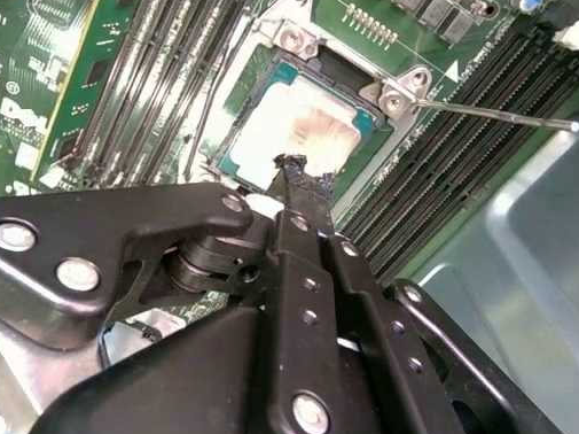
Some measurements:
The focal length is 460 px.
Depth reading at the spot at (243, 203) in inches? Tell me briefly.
Around 4.6 inches.

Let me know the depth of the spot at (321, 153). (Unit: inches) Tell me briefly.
Its depth is about 7.4 inches.

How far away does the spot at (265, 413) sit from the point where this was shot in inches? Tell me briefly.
2.3 inches.

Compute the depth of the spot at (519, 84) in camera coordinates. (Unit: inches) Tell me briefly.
Approximately 7.2 inches.

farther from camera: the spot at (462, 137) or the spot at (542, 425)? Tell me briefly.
It would be the spot at (462, 137).

